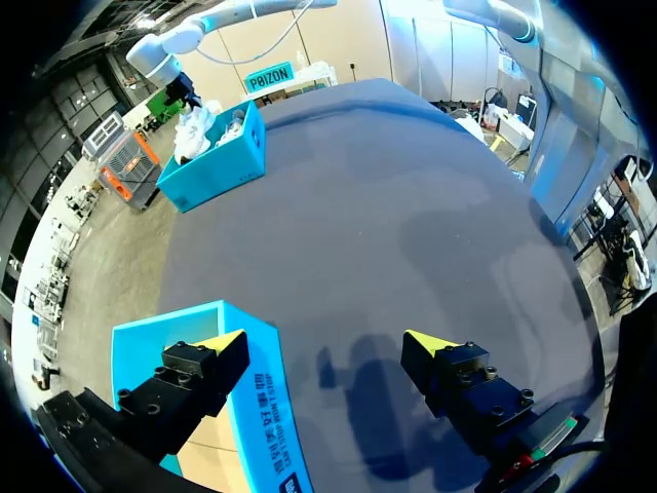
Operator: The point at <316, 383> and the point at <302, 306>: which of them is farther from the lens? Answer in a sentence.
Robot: The point at <302, 306> is deeper.
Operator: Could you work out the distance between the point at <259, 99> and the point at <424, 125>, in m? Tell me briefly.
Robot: Roughly 1.599 m.
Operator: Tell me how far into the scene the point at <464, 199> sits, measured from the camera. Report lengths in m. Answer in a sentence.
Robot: Its depth is about 0.377 m.
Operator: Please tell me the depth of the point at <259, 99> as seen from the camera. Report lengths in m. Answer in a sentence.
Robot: It's 1.482 m away.
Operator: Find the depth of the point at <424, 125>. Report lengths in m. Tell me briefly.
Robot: Close to 0.540 m.
